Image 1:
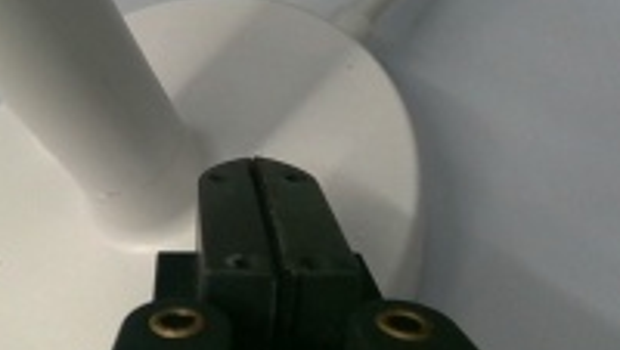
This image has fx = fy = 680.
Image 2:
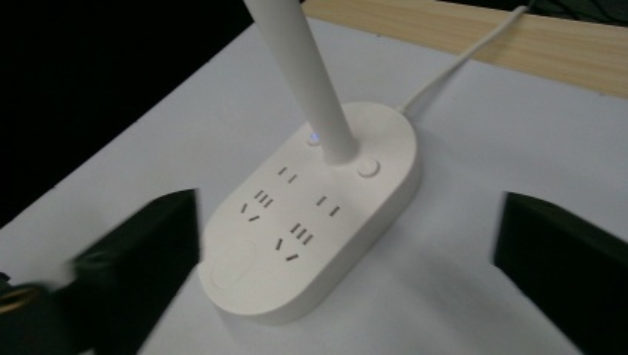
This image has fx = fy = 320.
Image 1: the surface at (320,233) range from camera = 8.2 cm
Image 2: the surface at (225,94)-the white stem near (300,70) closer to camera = the white stem near (300,70)
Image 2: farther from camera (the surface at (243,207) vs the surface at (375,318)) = the surface at (243,207)
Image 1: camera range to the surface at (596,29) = 16.9 cm
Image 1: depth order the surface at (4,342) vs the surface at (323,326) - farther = the surface at (4,342)
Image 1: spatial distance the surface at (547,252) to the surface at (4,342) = 10.8 cm
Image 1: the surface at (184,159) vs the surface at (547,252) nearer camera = the surface at (184,159)
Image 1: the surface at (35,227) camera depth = 13.1 cm
